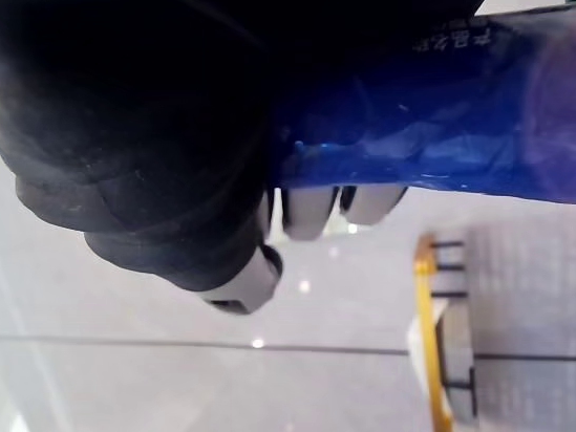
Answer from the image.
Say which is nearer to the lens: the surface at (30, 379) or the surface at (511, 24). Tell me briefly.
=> Pretty sure it's the surface at (511, 24).
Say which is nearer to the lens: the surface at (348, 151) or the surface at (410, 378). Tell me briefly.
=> Pretty sure it's the surface at (348, 151).
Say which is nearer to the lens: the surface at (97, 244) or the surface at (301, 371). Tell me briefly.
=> Pretty sure it's the surface at (97, 244).
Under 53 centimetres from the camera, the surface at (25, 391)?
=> no
